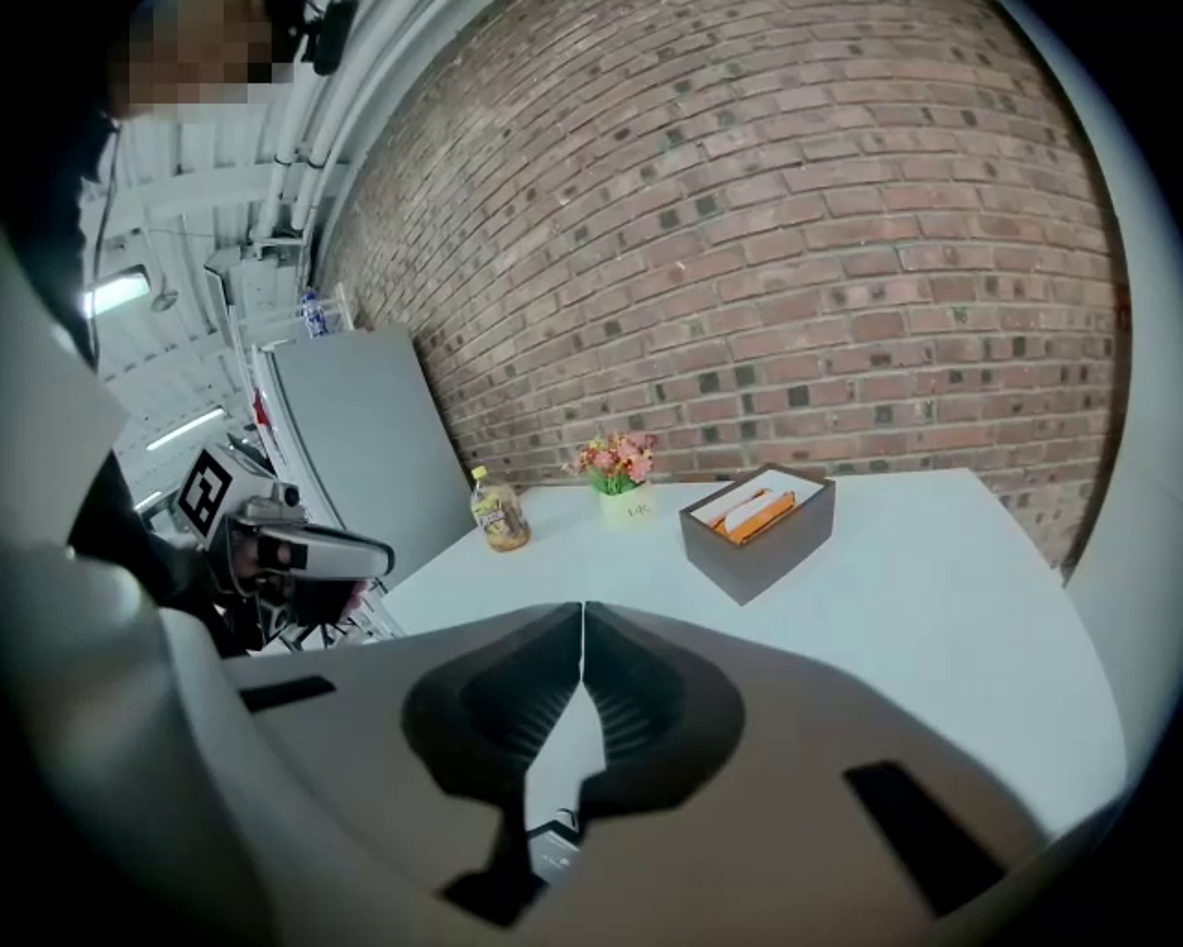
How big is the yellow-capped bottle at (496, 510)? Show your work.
Physical span ≈ 20.3 cm
Opposite edges: (479, 466), (512, 548)
Span in pixels = √((512 - 479)² + (548 - 466)²) = 88 px
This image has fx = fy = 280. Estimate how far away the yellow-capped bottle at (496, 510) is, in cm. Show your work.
Distance from the camera = focal length · physical span / span in pixels = 280 · 20.3 / 88 = 64.6 cm
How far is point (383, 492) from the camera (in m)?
0.834
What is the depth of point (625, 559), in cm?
48.8
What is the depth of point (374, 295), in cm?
105.7
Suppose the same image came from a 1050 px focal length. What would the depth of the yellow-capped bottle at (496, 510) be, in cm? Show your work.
Distance from the camera = focal length · physical span / span in pixels = 1050 · 20.3 / 88 = 242.2 cm
